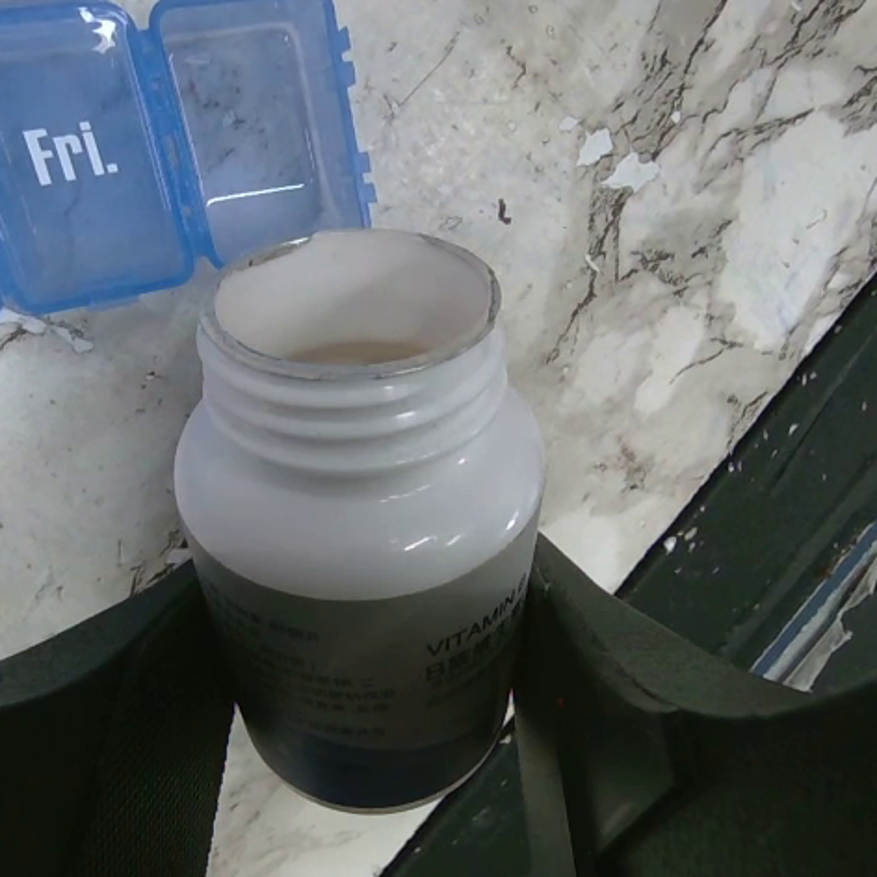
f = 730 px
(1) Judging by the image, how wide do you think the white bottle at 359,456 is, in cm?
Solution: Around 4.7 cm, I'd say.
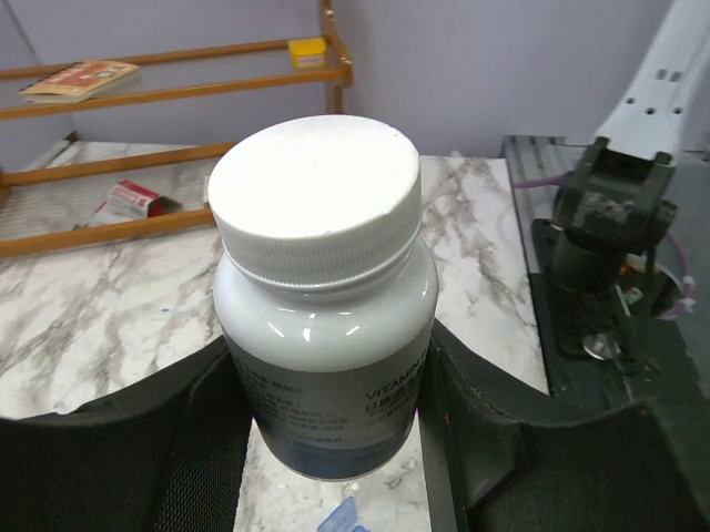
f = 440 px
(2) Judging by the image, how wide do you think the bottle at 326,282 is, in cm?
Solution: Around 4.7 cm, I'd say.
